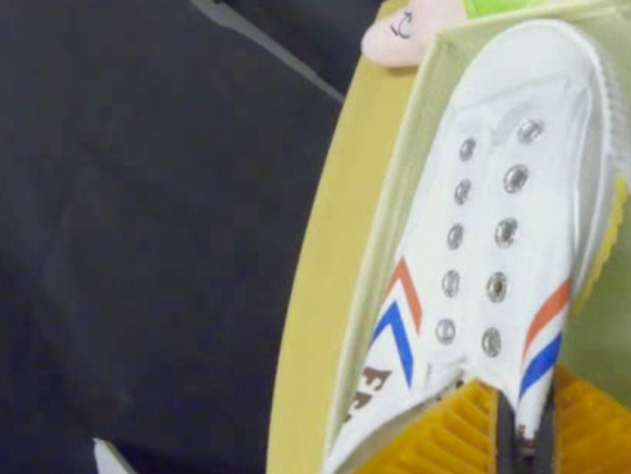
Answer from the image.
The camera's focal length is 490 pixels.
Between point <167, 230> and point <449, 442>, the one that comes first in depth is point <449, 442>.
Straight-line distance, point <208, 74> to point <272, 14>: 17.2 centimetres.
The actual distance between point <167, 230> and point <449, 442> is close to 71.8 centimetres.
Measured from the camera, point <272, 14> sits behind point <489, 448> by 69.9 centimetres.
Depth-wise, point <208, 74> exceeds point <294, 409> by 36.4 centimetres.
